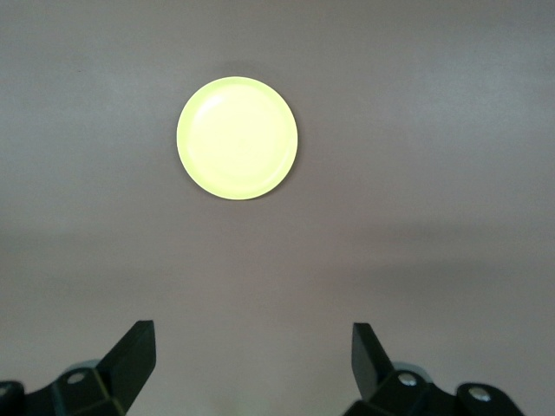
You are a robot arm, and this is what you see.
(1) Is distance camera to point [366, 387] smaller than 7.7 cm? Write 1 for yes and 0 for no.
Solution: 0
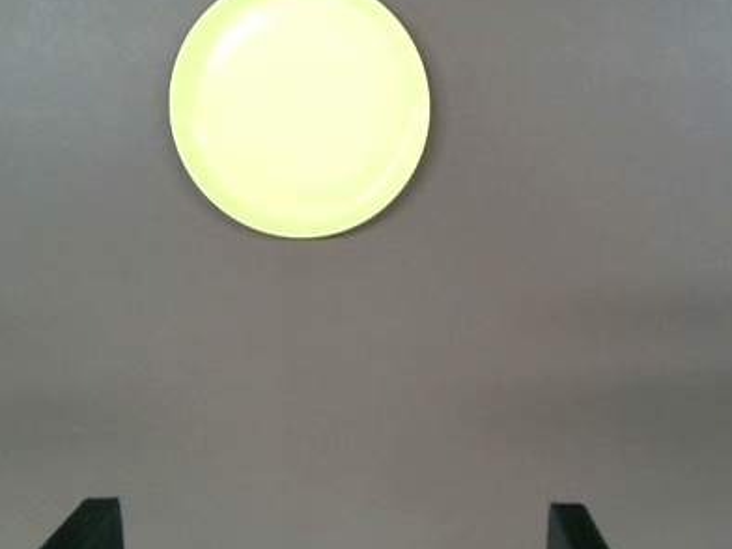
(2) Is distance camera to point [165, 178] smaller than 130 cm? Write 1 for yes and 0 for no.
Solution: 1
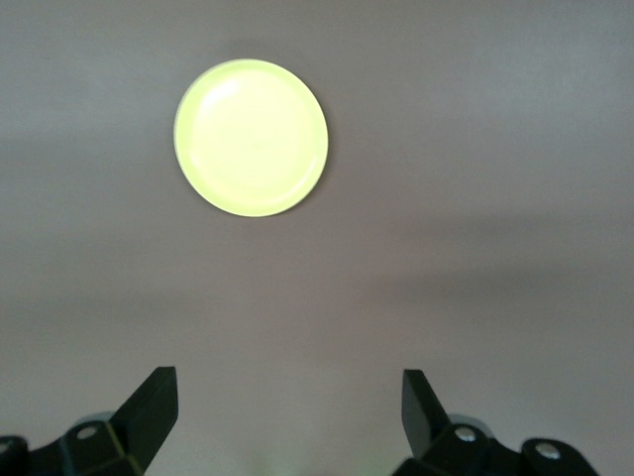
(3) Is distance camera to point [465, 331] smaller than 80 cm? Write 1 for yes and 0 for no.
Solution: 1
